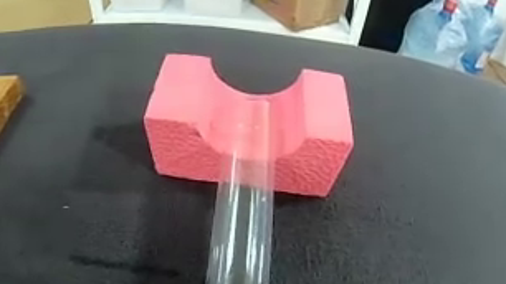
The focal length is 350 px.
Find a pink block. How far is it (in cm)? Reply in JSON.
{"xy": [189, 118], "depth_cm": 13.3}
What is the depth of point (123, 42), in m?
0.23
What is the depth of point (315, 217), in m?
0.15
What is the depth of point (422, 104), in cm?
20.0
